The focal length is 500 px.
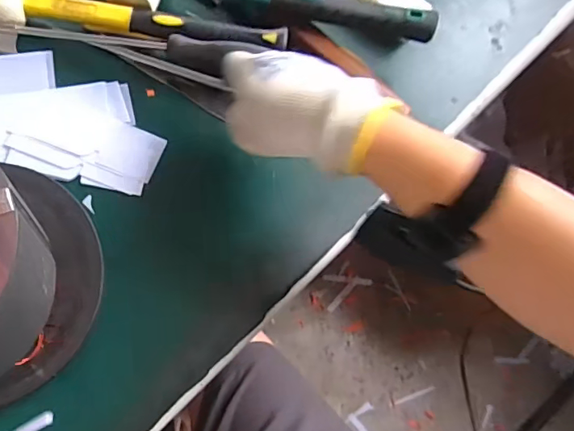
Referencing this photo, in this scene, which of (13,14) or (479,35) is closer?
(13,14)

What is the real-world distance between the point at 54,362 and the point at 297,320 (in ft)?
2.882

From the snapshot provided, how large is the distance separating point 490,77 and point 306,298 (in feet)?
2.500

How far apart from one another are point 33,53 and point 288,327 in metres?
0.874

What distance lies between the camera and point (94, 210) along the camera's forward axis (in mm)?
397

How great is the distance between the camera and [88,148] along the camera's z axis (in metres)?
0.411

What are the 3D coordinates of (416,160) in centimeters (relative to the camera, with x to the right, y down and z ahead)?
(7.1, -3.1, 32.1)

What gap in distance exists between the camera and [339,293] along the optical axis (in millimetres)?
1226

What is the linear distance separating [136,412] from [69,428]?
2.06 inches

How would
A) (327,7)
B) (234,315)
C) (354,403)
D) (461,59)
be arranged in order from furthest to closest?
(354,403) > (461,59) > (327,7) > (234,315)

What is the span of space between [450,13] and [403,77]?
0.085 m

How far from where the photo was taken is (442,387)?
1191 millimetres

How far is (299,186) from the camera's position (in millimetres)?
447

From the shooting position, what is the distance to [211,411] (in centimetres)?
56.9

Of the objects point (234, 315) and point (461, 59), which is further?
point (461, 59)

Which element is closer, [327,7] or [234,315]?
[234,315]

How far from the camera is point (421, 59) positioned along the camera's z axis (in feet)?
1.784

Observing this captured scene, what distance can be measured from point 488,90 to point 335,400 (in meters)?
0.814

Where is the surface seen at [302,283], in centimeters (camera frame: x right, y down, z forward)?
(0.9, 5.6, 41.2)

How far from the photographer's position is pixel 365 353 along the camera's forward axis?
1193 mm

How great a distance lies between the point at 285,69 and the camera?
35.2 centimetres

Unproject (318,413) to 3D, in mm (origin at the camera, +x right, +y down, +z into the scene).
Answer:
(32, 227, 575)

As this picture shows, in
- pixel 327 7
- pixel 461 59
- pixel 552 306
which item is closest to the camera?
pixel 552 306
